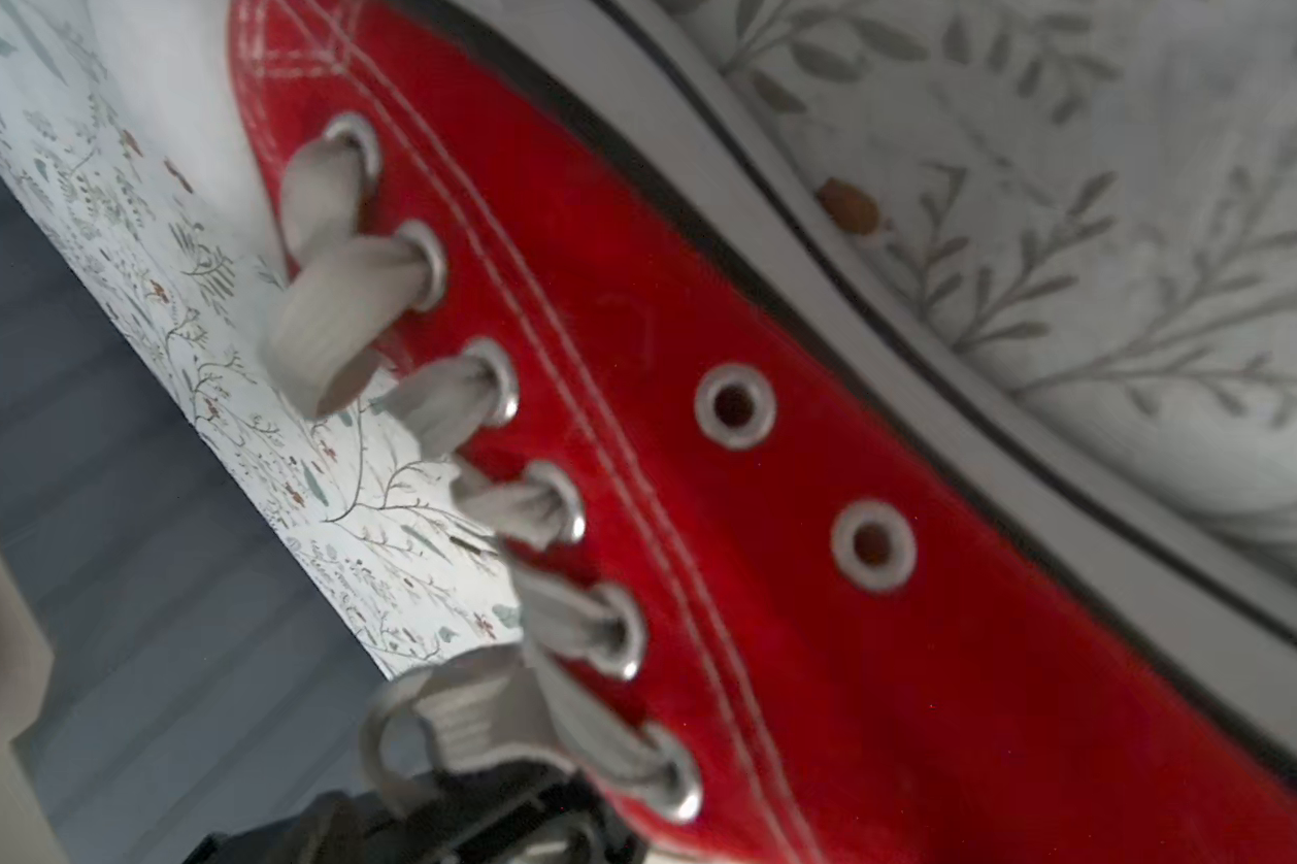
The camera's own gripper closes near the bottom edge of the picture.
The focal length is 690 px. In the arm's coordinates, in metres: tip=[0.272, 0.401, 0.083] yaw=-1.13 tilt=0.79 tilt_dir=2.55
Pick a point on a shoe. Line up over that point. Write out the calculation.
Shoe: pixel (531, 214)
Spot straight below the gripper: (819, 495)
Gap right in the image ≈ -0.033 m
Gap up in the image ≈ 0.062 m
Image right, in the arm's axes = (cos(yaw), sin(yaw)) = (cos(-1.13), sin(-1.13)) = (0.427, -0.904)
Image up, in the arm's axes = (-sin(yaw), cos(yaw)) = (0.904, 0.427)
Move = gap right * image right + gap up * image up = -0.033 * (0.427, -0.904) + 0.062 * (0.904, 0.427) = (0.042, 0.056) m
Target = tip + move = (0.272, 0.401) + (0.042, 0.056) = (0.314, 0.457) m
Length of the move = sqrt(0.042^2 + 0.056^2) = 0.070 m
Lined up already (within 0.02 m)? 0.070 >= 0.02, so no
